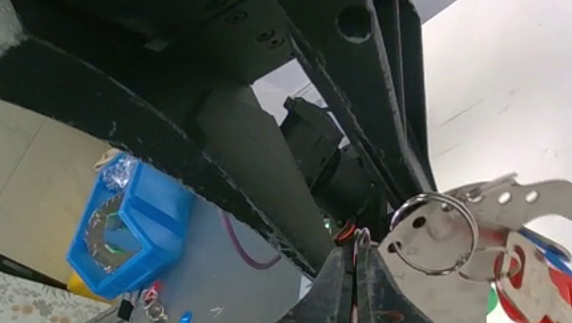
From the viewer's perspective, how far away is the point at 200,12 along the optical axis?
148 mm

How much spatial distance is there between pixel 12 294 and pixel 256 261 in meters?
2.11

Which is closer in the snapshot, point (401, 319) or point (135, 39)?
point (401, 319)

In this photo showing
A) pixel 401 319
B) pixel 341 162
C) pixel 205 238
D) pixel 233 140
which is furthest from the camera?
pixel 205 238

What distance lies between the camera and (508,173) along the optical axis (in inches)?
18.62

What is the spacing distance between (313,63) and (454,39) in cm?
57.1

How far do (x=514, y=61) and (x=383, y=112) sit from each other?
1.529 feet

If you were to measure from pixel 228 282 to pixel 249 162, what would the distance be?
1.916 feet

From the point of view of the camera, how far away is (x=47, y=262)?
8.998 ft

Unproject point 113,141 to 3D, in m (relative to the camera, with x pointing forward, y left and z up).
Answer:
(0.148, 0.042, 0.005)

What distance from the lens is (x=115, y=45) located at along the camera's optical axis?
0.461ft

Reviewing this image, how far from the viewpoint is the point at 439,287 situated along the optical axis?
151mm

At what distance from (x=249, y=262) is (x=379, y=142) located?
1.945ft

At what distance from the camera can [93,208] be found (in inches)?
39.15

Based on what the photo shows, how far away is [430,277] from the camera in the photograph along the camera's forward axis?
0.493 ft

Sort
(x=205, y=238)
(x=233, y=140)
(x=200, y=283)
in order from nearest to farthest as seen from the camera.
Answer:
1. (x=233, y=140)
2. (x=200, y=283)
3. (x=205, y=238)

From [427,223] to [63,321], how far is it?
8.603ft

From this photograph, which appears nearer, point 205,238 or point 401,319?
point 401,319

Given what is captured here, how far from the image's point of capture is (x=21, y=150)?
284.0 cm

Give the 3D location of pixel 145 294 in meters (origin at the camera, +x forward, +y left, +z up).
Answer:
(0.889, 0.208, -0.201)

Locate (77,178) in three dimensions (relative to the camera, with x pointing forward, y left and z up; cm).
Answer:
(298.2, 101.1, -9.0)

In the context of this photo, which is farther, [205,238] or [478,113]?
[205,238]

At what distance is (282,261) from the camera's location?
26.10 inches
